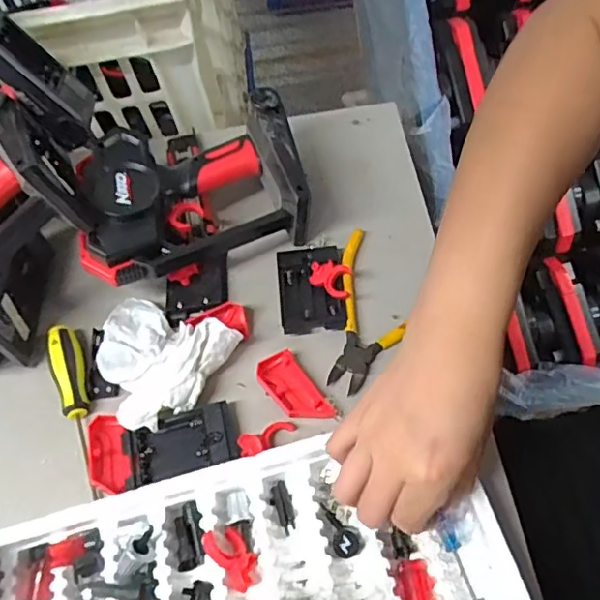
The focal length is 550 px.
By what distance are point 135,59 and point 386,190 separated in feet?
0.90

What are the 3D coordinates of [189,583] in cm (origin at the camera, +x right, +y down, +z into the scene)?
(-7.0, 18.0, 35.6)

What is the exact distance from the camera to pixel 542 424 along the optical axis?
516 mm

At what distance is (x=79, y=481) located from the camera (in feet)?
1.38

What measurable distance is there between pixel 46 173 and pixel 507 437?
44.3cm

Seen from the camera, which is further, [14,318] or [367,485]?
[14,318]

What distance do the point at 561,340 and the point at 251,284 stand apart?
39.8 cm

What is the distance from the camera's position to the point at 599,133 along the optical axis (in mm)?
307

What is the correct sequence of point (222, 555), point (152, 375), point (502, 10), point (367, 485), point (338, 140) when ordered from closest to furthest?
1. point (367, 485)
2. point (222, 555)
3. point (152, 375)
4. point (338, 140)
5. point (502, 10)

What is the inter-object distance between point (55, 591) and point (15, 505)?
9.2 cm

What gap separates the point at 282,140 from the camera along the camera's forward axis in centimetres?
48.1

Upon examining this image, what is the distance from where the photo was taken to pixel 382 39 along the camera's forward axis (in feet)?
2.22

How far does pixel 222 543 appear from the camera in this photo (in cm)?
36.0

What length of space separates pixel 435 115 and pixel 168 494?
456 millimetres

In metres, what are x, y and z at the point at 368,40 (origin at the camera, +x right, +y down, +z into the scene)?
(0.098, -0.371, 0.771)

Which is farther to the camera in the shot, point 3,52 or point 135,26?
point 135,26

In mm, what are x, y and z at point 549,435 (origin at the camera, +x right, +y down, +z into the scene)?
(230, 125, 502)

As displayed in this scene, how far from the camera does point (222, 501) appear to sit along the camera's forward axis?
38.0 cm

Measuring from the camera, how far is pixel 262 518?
36.2cm

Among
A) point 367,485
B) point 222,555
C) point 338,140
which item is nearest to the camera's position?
point 367,485

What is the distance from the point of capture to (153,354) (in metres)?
0.43

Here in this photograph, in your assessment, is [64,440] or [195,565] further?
[64,440]

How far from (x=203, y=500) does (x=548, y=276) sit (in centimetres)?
48.6
